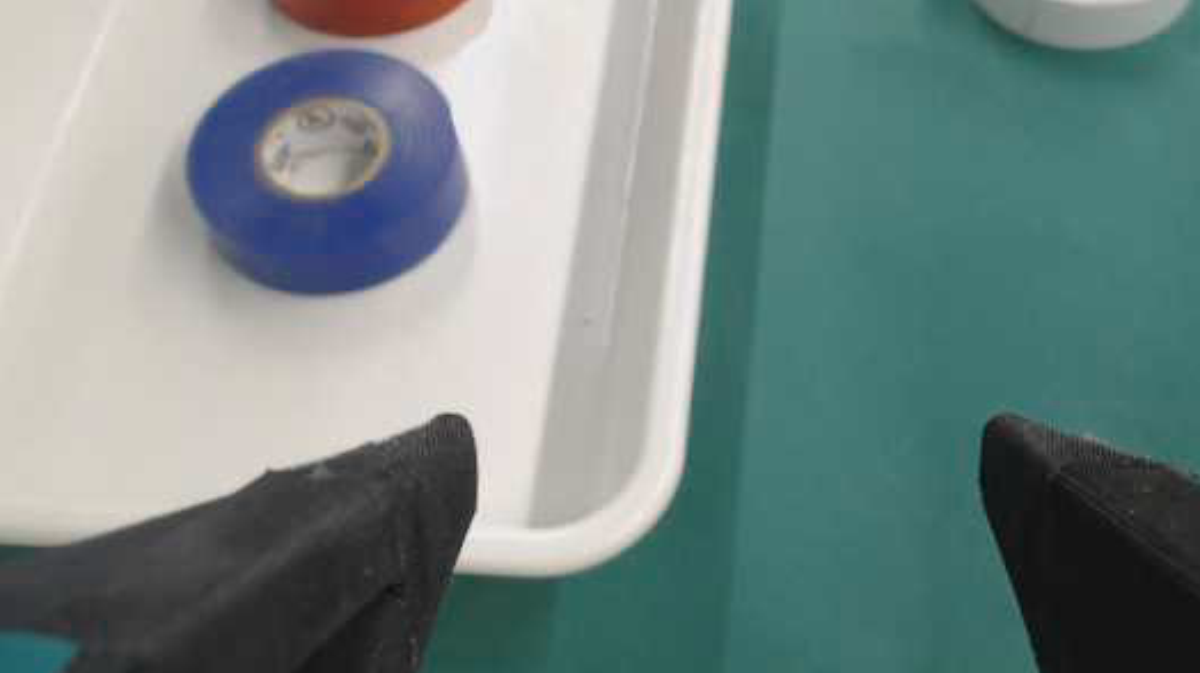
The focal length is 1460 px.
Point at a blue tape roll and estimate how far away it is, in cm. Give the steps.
Position in the image: (326, 170)
Edges: (201, 208), (454, 136)
Apparent size = √((454 − 201)² + (208 − 136)²) = 263 px
True size ≈ 7.2 cm
Distance from the camera = focal length × true size / apparent size = 1460 × 7.2 / 263 = 40.0 cm
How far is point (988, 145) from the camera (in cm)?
43.2
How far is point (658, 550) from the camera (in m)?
0.365
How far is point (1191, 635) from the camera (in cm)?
10.5
